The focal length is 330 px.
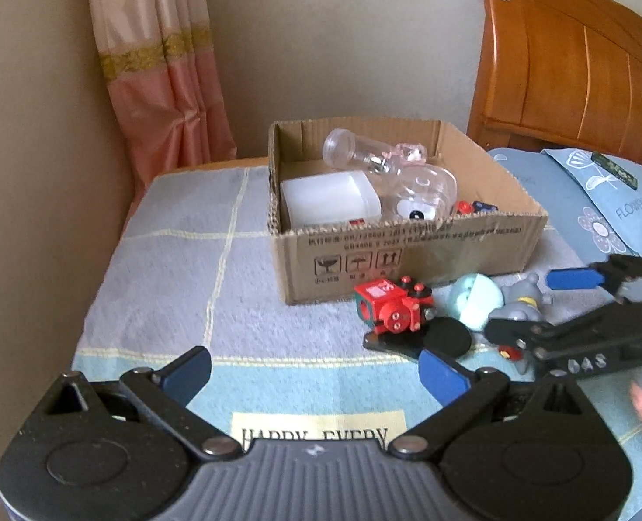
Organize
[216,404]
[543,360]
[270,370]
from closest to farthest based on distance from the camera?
1. [543,360]
2. [216,404]
3. [270,370]

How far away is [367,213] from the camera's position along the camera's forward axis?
0.936ft

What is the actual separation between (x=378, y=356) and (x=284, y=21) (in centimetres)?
86.4

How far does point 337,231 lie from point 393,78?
2.679ft

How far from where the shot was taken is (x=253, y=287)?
0.290 m

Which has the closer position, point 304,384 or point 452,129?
point 304,384

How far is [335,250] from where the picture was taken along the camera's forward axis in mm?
236

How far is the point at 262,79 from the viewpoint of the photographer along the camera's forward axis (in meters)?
0.815

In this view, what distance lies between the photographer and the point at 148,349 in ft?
0.775

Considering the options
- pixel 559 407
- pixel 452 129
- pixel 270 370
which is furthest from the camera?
pixel 452 129

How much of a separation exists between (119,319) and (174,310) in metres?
0.055

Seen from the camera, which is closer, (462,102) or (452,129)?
(452,129)

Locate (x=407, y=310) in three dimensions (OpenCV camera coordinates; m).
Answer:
(0.062, 0.036, 0.226)

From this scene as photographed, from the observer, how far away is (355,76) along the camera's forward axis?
2.703 feet

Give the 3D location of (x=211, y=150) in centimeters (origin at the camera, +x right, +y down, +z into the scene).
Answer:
(-26.1, -26.7, 72.0)

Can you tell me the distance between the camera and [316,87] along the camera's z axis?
0.844 metres

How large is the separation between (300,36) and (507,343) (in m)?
0.883

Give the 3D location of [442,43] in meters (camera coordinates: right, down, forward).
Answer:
(0.351, -0.631, 0.741)

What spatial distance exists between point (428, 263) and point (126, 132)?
659 millimetres

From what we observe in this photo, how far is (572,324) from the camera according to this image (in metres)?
0.138

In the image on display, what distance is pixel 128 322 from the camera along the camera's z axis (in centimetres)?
25.1

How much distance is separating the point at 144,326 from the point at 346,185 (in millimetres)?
223
